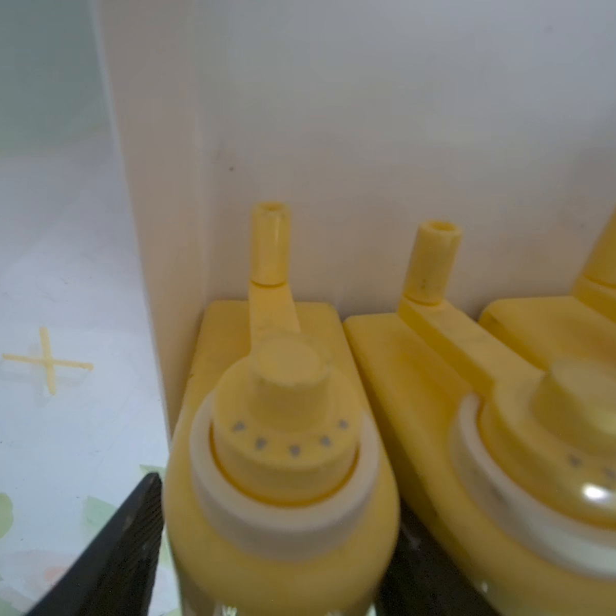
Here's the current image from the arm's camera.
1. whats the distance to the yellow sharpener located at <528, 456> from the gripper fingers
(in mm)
63 mm.
